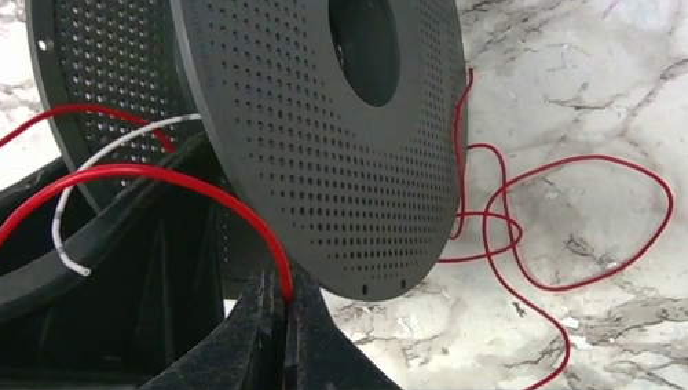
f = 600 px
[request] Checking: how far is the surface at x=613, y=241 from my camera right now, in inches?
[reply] 12 inches
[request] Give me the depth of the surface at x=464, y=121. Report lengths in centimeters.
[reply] 30 centimeters
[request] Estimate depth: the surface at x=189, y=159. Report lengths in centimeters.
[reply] 18 centimeters
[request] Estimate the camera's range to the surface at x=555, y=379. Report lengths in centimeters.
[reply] 32 centimeters
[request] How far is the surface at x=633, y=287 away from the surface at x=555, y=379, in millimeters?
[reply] 67 millimeters
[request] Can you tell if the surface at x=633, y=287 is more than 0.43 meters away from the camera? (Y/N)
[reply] N
